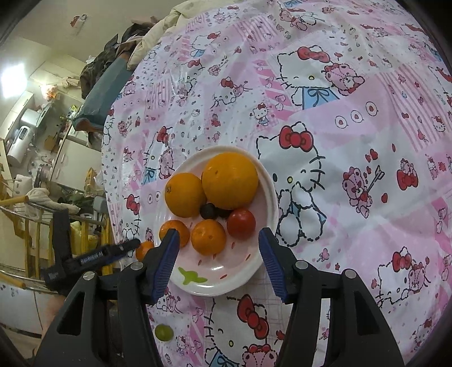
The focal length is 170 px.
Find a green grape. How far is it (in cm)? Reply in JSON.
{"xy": [163, 332], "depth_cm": 19.9}
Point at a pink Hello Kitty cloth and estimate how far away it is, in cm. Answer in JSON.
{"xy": [352, 141], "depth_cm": 13.6}
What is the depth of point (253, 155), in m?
0.214
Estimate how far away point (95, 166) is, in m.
2.119
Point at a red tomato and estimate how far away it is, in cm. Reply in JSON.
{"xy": [241, 223], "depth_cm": 17.9}
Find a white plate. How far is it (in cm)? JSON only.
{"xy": [265, 186], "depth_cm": 17.7}
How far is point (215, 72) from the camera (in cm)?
30.3
